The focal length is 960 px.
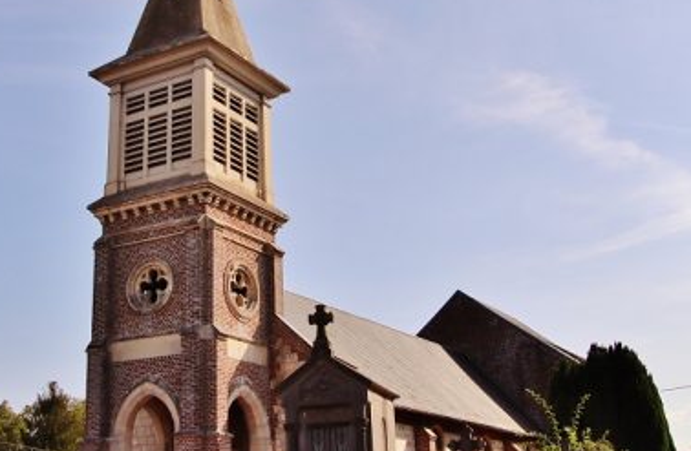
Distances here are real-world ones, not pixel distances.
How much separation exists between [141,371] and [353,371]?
21.9ft

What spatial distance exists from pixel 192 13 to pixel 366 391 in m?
12.9

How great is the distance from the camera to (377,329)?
114ft

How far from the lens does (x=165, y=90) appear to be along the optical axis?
26.9 metres

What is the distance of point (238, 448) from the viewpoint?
25.8 meters

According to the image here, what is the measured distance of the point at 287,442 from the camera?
69.4 feet

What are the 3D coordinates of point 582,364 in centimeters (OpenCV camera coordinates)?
(813, 478, 3430)

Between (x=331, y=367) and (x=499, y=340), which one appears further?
(x=499, y=340)

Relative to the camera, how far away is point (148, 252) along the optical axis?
1006 inches

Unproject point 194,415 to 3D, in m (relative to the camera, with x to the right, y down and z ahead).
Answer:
(-3.67, 4.60, 23.19)

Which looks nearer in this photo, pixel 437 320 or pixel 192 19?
pixel 192 19

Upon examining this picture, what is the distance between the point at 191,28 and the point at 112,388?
1036 cm

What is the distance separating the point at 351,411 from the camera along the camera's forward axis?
67.4 feet

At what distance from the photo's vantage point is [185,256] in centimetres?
2474

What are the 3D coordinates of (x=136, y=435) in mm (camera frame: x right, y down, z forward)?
(-5516, 5522, 25054)

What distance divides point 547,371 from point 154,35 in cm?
2143

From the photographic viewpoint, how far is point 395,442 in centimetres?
2492

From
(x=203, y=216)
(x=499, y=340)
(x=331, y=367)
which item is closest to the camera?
(x=331, y=367)

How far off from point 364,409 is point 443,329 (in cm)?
2330

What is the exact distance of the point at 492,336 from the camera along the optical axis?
137 ft

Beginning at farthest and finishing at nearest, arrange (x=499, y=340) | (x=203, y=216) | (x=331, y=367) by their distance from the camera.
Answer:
(x=499, y=340) > (x=203, y=216) > (x=331, y=367)

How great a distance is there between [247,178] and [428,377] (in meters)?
9.68
